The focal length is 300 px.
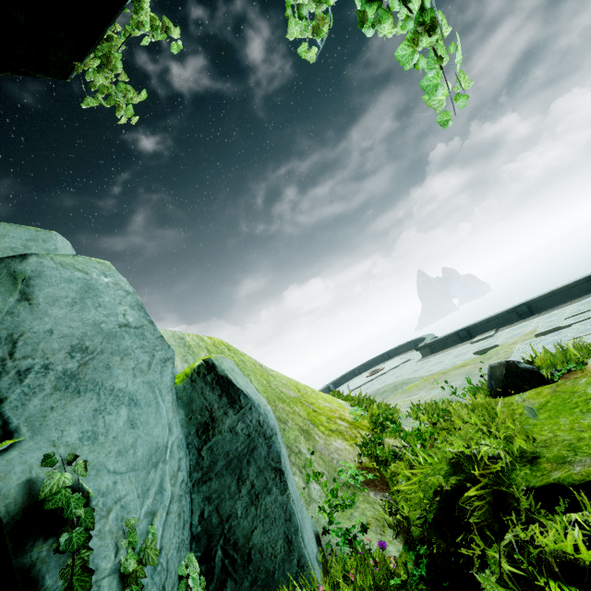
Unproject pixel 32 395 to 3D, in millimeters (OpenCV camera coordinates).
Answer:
(-2112, 805, 2375)

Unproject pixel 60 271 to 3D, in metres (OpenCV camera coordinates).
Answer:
(-2.45, -0.25, 3.08)

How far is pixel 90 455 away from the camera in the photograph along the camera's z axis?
2.39 m

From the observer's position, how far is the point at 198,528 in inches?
117

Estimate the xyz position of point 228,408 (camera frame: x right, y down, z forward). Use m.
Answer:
(-0.84, 1.42, 3.70)

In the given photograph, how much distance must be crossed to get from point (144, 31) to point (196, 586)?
5.50 metres

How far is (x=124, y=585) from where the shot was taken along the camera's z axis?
6.91ft

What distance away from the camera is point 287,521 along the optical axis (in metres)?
3.29

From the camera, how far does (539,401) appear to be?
376 centimetres

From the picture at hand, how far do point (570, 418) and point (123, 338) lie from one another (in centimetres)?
477

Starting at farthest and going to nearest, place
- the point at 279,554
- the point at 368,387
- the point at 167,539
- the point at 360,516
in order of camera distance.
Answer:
the point at 368,387 → the point at 360,516 → the point at 279,554 → the point at 167,539

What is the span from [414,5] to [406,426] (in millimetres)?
7321

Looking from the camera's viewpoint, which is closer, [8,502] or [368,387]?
[8,502]

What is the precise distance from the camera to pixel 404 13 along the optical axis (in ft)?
6.85

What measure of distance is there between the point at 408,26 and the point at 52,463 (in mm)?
3965

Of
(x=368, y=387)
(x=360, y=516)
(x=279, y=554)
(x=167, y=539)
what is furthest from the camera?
(x=368, y=387)

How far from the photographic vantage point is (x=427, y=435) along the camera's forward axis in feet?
17.2

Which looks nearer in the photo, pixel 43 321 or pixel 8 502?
pixel 8 502

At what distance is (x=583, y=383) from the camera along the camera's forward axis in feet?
11.6

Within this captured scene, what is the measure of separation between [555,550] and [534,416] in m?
2.07

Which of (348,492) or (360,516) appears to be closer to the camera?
(360,516)

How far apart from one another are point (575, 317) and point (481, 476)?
1023 cm

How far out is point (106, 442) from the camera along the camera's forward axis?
8.30ft
